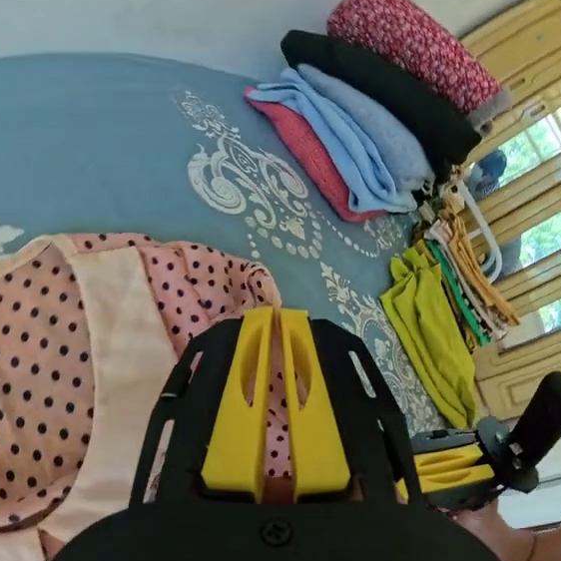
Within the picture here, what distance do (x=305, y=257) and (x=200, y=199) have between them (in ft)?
0.504

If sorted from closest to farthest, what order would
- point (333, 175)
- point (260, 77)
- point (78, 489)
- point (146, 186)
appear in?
point (78, 489), point (146, 186), point (333, 175), point (260, 77)

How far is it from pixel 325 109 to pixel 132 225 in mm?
367

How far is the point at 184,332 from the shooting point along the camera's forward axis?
0.664 feet

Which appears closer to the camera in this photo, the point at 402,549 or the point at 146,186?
the point at 402,549

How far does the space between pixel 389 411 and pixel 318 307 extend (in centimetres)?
26.8

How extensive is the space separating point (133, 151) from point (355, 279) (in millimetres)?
354

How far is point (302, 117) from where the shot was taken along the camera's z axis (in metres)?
0.453

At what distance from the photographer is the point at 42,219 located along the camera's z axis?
0.171 metres

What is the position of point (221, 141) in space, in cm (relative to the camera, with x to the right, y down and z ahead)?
(-8.3, -19.9, 37.4)

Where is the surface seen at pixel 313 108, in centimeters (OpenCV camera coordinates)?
(5.5, -29.0, 42.9)

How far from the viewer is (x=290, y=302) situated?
31.5 cm

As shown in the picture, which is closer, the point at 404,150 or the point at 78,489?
the point at 78,489

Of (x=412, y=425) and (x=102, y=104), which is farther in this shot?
(x=412, y=425)

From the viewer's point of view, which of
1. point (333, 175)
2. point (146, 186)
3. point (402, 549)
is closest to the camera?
point (402, 549)

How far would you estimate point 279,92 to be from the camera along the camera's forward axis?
1.464 feet

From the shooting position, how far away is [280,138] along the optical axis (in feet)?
1.659

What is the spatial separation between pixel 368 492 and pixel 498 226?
4.450 feet

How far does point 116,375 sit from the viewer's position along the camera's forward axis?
0.515ft

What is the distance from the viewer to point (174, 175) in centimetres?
28.6

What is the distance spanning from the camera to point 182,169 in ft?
0.978

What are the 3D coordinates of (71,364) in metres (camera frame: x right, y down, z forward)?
(-0.135, 0.050, 0.146)

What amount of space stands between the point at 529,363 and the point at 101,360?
1.667 m
